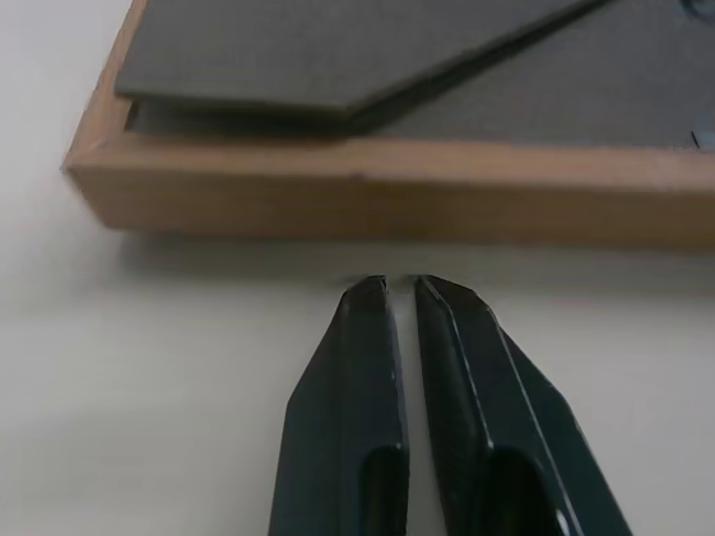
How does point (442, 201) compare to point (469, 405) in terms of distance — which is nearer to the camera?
point (469, 405)

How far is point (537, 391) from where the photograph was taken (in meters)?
0.065

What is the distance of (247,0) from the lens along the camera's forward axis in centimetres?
10.1

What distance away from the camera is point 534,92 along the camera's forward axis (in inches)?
4.14

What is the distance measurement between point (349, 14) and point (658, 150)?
6.5 centimetres

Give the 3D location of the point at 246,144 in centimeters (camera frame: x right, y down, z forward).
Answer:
(-2.0, -2.2, 8.8)

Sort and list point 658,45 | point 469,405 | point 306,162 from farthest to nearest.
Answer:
1. point 658,45
2. point 306,162
3. point 469,405

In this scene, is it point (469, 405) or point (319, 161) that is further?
point (319, 161)

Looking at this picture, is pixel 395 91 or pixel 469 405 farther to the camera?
pixel 395 91

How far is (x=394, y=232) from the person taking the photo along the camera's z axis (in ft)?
0.320

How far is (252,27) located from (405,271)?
57mm

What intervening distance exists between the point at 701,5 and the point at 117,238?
155 millimetres

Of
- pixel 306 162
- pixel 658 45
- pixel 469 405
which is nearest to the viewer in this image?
pixel 469 405

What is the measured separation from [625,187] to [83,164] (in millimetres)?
95

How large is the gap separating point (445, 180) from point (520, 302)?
0.030m

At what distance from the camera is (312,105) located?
0.085 metres

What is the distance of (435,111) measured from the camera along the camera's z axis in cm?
10.0

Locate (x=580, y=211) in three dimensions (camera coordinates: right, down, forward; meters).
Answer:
(0.042, -0.011, 0.095)

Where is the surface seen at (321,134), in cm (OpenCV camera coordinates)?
(-0.7, -2.4, 9.1)

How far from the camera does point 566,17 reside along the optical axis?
0.120 m

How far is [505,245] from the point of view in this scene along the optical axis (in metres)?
0.104

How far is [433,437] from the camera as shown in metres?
0.075

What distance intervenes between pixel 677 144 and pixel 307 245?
0.077 m
